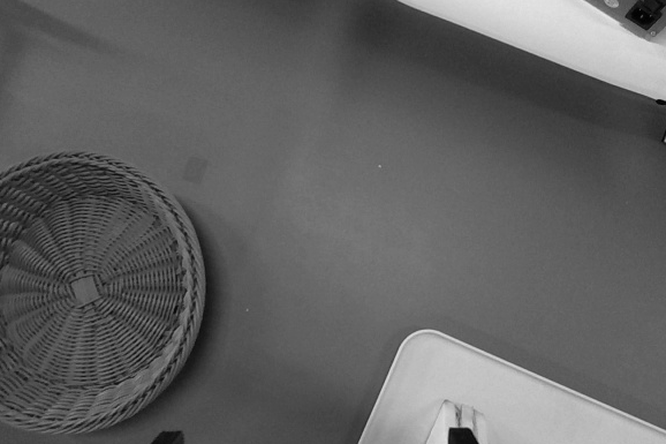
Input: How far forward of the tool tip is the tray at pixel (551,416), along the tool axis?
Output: 29.4 centimeters
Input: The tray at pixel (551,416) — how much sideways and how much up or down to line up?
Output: Right 23.5 centimeters and down 15.5 centimeters
